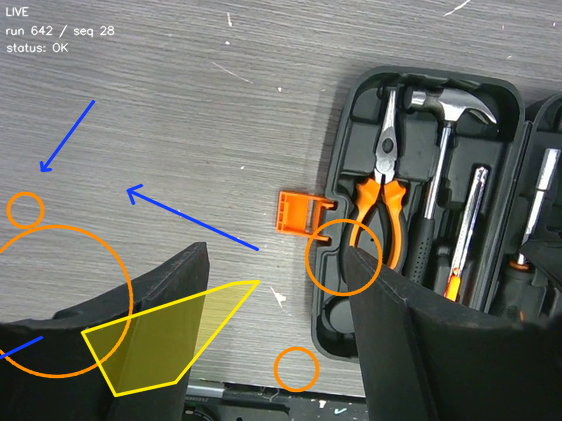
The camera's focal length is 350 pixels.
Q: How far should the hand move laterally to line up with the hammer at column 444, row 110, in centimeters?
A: 13.1 cm right to line up with the hammer at column 444, row 110.
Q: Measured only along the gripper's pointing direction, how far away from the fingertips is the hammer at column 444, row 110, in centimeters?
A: That'd be 15.4 cm.
